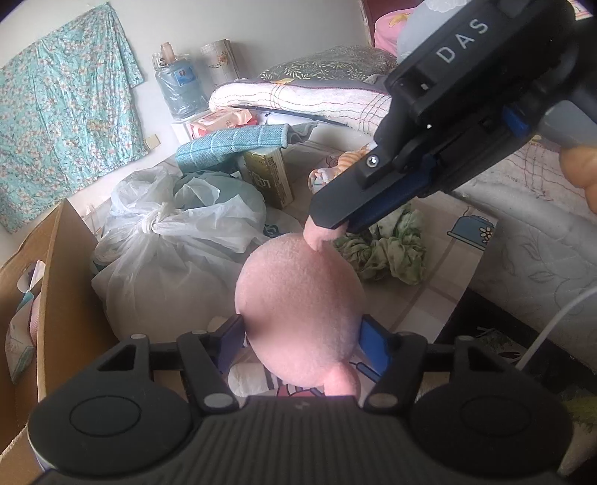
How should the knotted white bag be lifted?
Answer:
Gently, by the knot
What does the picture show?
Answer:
A black gripper holds a pink plush toy in a cluttered room with a knotted plastic bag, a cardboard box, a water bottle and bedding.
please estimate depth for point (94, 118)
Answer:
127.2 cm
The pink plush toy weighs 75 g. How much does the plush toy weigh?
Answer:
75 g
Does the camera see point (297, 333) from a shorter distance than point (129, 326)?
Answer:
Yep
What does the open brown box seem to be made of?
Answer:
Cardboard
